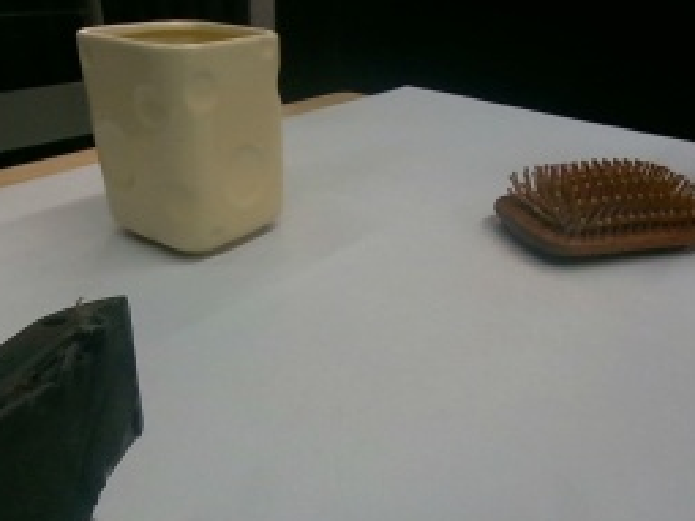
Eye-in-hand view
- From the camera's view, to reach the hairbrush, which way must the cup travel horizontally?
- Right.
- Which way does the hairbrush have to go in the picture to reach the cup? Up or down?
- Up.
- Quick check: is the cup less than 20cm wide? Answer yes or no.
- Yes.
